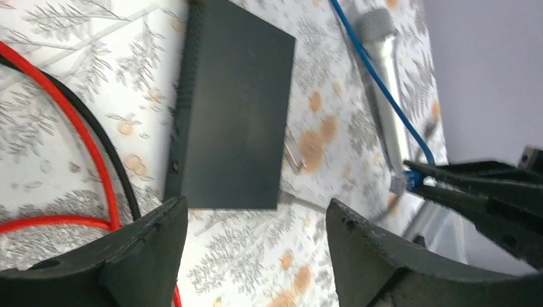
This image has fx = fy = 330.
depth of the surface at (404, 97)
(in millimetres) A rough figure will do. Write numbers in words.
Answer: Five hundred twenty millimetres.
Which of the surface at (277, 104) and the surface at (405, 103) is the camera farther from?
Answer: The surface at (405, 103).
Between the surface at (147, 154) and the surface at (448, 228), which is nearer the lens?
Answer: The surface at (147, 154).
